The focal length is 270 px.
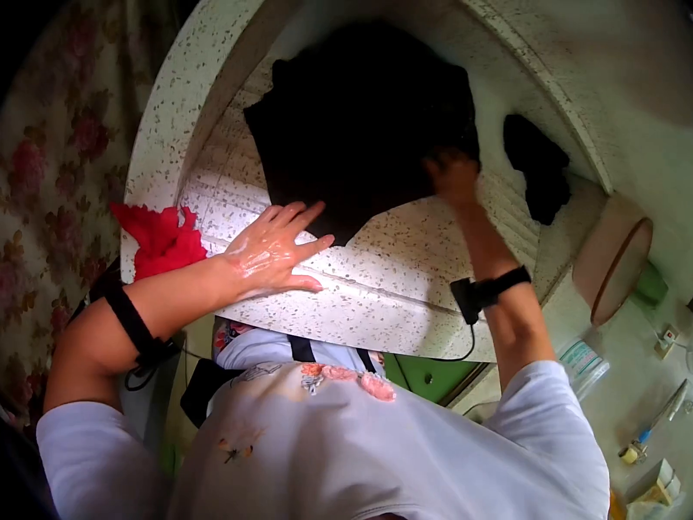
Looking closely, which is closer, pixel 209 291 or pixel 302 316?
pixel 209 291

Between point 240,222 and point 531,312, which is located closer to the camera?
point 531,312

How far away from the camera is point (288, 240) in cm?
31.9

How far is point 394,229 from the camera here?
0.424 meters

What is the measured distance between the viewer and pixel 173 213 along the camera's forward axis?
0.877 feet

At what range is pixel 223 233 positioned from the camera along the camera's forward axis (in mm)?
325

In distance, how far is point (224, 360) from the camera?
377mm

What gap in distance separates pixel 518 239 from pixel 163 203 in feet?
2.322

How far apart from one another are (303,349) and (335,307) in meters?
0.089

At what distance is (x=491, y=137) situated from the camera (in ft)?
1.660

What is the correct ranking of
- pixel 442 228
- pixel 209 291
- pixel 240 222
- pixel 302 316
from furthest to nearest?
pixel 442 228
pixel 302 316
pixel 240 222
pixel 209 291

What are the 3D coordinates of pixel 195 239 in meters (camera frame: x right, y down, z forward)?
(-0.181, -0.025, 0.281)

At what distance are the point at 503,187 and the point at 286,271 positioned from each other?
1.723ft

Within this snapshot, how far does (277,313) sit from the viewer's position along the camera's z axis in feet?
1.214

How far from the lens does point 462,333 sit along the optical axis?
1.589 feet

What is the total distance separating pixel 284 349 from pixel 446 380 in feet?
2.100

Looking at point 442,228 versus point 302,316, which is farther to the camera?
point 442,228

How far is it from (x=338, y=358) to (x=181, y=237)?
0.308m

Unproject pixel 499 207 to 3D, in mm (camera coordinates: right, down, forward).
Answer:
(345, -122, 524)

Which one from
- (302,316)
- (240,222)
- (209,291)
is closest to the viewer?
(209,291)

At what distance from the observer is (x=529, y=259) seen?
57.7 centimetres

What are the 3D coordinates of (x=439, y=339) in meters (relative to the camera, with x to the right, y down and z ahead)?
(0.178, 0.154, 0.476)

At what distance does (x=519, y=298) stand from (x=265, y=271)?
1.006ft
